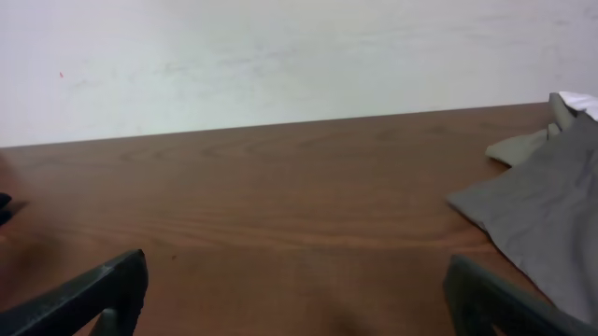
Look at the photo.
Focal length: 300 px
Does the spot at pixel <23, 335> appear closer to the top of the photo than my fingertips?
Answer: No.
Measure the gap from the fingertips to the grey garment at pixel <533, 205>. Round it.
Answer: About 0.33 m.
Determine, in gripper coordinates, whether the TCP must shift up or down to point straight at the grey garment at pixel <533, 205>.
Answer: Down.
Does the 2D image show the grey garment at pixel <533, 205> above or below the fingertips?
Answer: Above.
